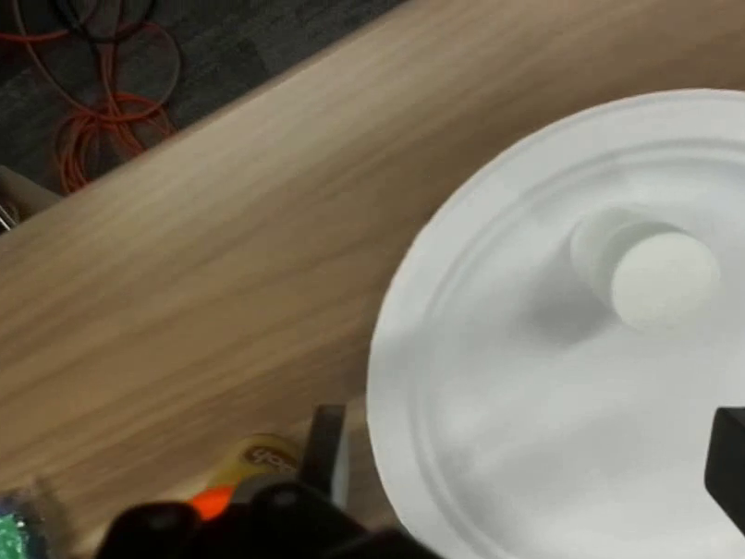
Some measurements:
Query: The plate — depth? No need to be exact.
Result: approximately 28 cm
Query: What width must the gripper clear to close on the plain white bottle? No need to be exact.
Result: approximately 3 cm
